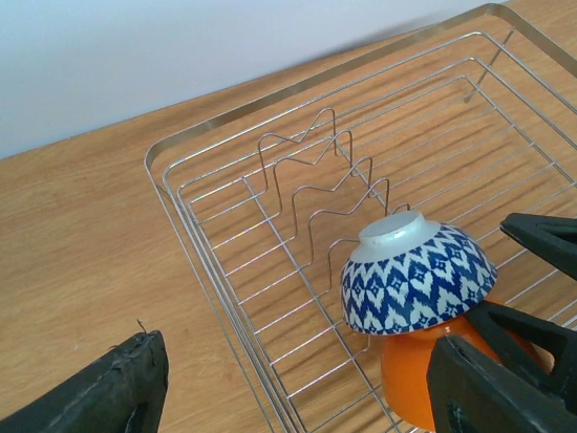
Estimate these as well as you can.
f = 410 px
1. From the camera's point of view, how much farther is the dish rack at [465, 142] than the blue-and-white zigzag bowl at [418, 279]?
Roughly 208 mm
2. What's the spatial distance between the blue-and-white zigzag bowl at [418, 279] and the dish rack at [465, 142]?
Roughly 274 mm
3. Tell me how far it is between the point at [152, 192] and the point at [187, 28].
Roughly 178 mm
